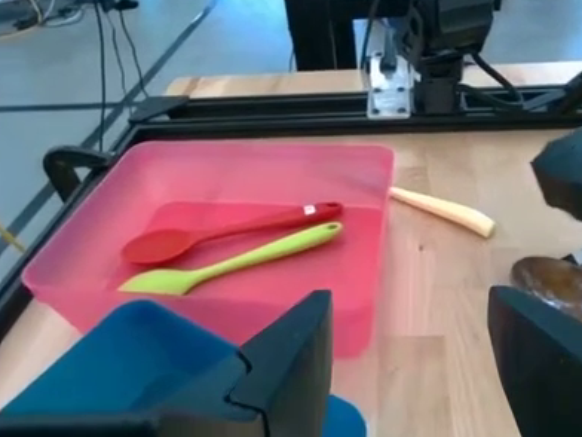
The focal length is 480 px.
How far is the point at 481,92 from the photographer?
534 millimetres

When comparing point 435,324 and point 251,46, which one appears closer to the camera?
point 435,324

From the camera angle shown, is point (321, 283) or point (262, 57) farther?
point (262, 57)

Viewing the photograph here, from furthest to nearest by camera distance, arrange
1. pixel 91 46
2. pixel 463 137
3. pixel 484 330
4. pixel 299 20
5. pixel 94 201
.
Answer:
pixel 91 46 → pixel 299 20 → pixel 463 137 → pixel 94 201 → pixel 484 330

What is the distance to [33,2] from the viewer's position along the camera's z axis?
3927 mm

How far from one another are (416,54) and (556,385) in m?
0.484

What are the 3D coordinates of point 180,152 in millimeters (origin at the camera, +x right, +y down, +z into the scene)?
(-106, -65, 494)

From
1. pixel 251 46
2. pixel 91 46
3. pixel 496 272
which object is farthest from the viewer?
pixel 91 46

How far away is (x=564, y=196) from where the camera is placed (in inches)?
10.66

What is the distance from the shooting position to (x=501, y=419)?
0.942 ft

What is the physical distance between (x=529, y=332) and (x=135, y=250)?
41.1cm

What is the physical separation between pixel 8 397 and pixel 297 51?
2.341ft

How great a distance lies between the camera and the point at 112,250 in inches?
17.58

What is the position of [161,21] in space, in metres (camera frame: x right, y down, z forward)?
(-0.921, -1.420, 3.635)

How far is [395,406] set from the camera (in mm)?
309

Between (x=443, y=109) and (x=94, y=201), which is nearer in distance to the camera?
(x=94, y=201)

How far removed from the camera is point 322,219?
456mm

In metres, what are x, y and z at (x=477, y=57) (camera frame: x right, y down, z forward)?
(0.206, -0.179, 0.510)

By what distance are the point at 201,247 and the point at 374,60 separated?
37.6cm

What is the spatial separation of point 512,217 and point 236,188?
0.889 feet

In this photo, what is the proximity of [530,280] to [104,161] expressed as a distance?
17.46 inches

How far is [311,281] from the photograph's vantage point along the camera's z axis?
0.403m

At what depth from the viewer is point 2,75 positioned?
3255 millimetres
